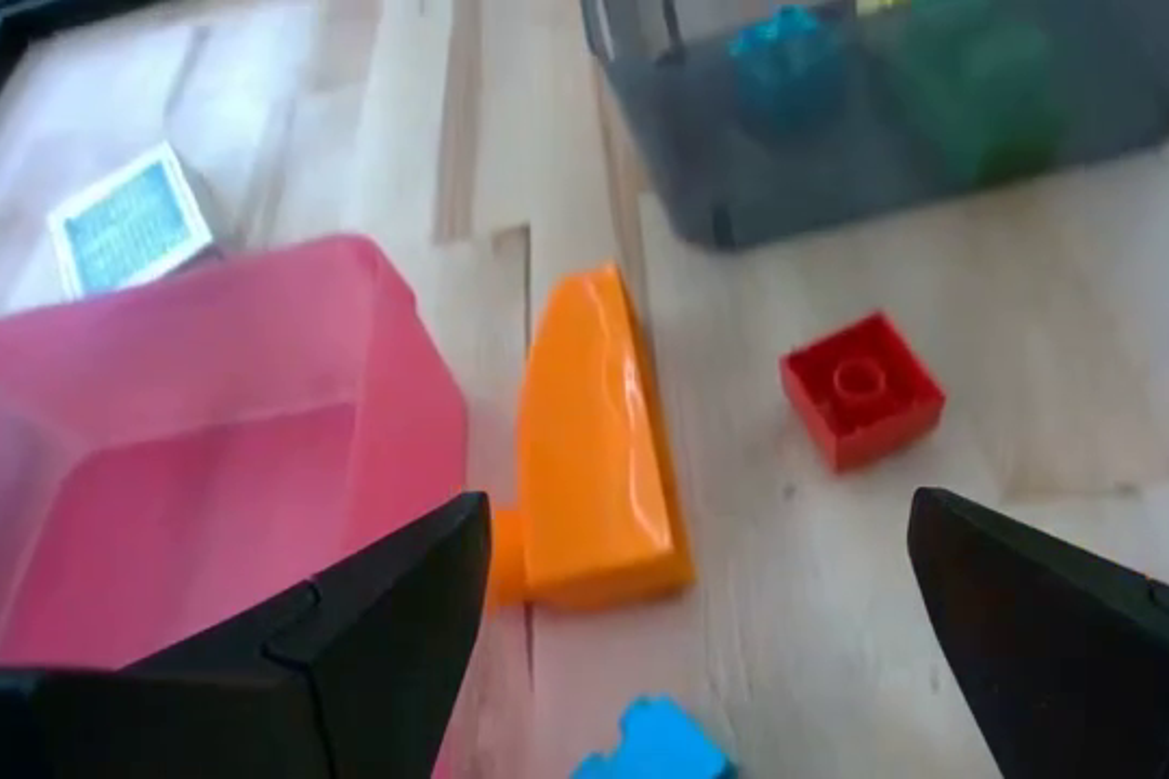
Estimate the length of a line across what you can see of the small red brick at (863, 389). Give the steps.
Actual size ≈ 3.7 cm
Opposite edges: (832, 333), (897, 451)
Apparent size = √((897 − 832)² + (451 − 333)²) = 135 px
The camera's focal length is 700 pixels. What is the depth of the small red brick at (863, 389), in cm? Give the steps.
Depth = focal length × actual size / apparent size = 700 × 3.7 / 135 = 19.2 cm
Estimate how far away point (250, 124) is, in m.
0.36
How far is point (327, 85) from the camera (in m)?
0.36
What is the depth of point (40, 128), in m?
0.41
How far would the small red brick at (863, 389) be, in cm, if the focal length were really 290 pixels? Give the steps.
Depth = focal length × actual size / apparent size = 290 × 3.7 / 135 = 7.9 cm
